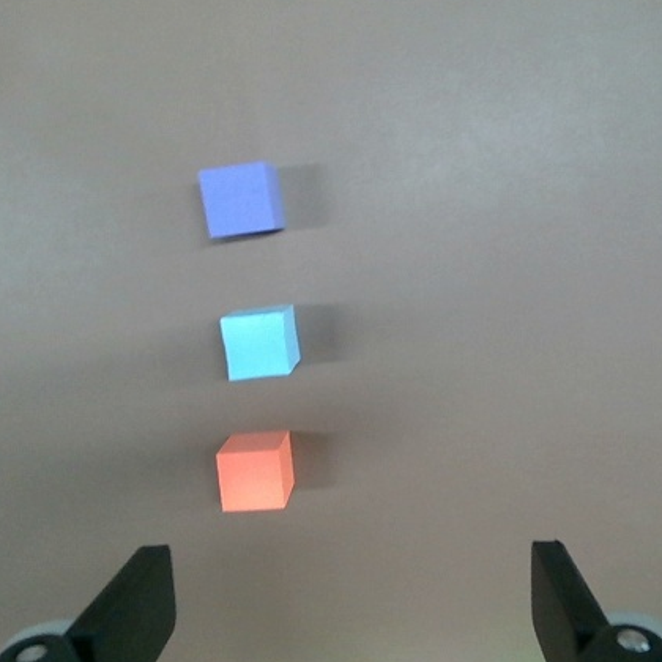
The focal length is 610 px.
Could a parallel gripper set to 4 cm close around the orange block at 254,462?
no
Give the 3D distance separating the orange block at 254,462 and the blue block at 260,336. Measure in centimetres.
12.5
